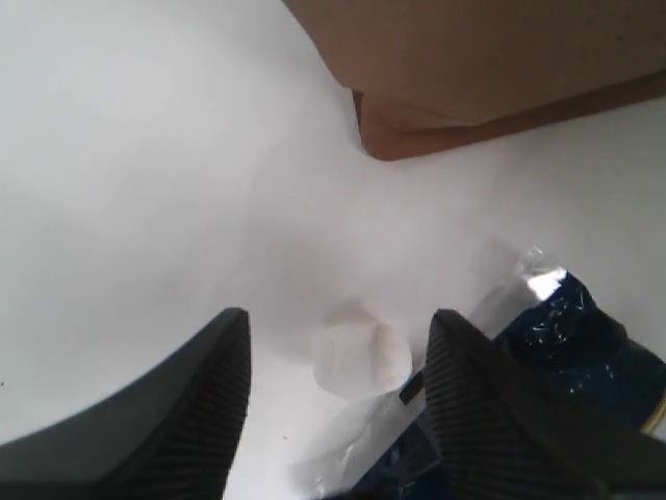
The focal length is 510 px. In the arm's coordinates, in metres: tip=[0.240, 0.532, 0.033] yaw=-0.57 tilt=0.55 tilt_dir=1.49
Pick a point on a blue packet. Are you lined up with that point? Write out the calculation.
Blue packet: pixel (584, 344)
Where the gripper would land: (370, 353)
Gap right in the picture: about 0.058 m
Gap up in the picture: about 0.006 m
Picture right, in the arm's axes = (cos(yaw), sin(yaw)) = (cos(-0.57), sin(-0.57)) = (0.842, -0.540)
Picture up, in the arm's axes = (-sin(yaw), cos(yaw)) = (0.540, 0.842)
Move = gap right * picture right + gap up * picture up = 0.058 * (0.842, -0.540) + 0.006 * (0.540, 0.842) = (0.052, -0.026) m
New position = tip + move = (0.240, 0.532) + (0.052, -0.026) = (0.292, 0.506) m
Distance to move = sqrt(0.052^2 + (-0.026)^2) = 0.058 m
Lined up (within 0.02 m)? 0.058 >= 0.02, so no
